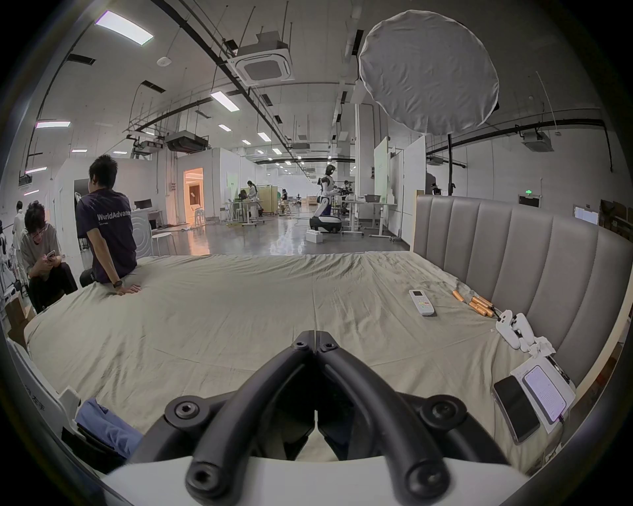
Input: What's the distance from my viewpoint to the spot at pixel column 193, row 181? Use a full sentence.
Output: From where the picture was taken, the spot at pixel column 193, row 181 is about 620.1 cm away.
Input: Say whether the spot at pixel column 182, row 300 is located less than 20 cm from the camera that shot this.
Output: No
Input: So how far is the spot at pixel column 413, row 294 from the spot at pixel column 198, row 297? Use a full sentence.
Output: The vector from the spot at pixel column 413, row 294 to the spot at pixel column 198, row 297 has a length of 74.7 cm.
